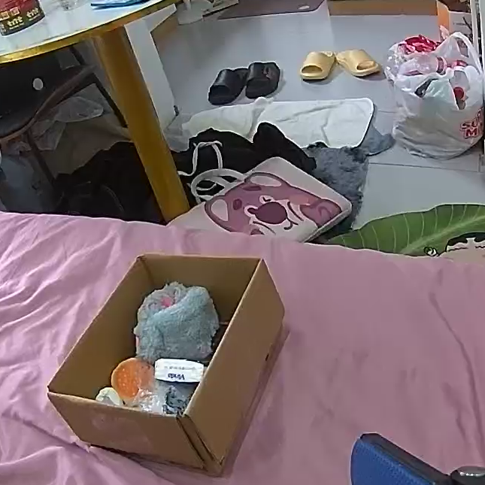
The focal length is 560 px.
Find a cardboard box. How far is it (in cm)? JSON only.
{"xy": [200, 438], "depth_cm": 44.9}
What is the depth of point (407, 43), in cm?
164.9
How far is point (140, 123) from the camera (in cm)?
125.1
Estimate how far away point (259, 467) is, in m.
0.490
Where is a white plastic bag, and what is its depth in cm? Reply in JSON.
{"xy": [438, 88], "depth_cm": 125.3}
